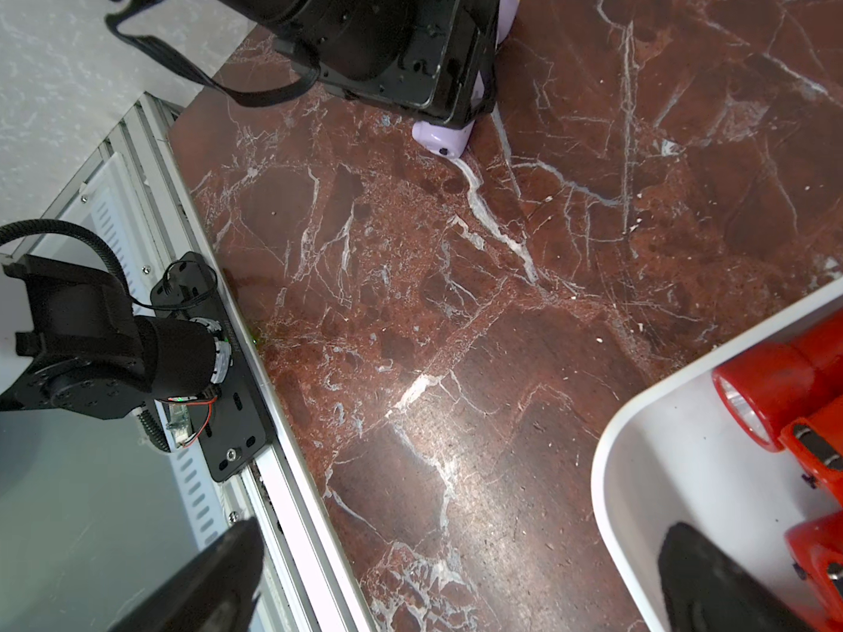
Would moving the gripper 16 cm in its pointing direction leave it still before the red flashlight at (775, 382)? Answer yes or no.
No
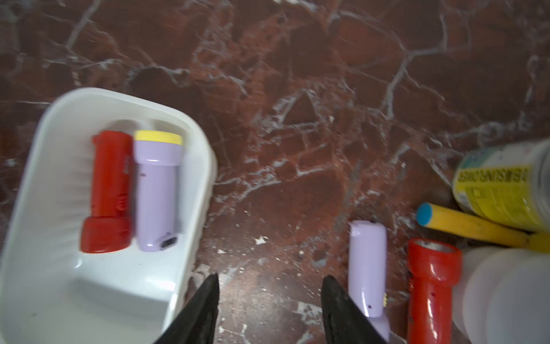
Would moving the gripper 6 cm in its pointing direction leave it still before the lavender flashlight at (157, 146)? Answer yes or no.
Yes
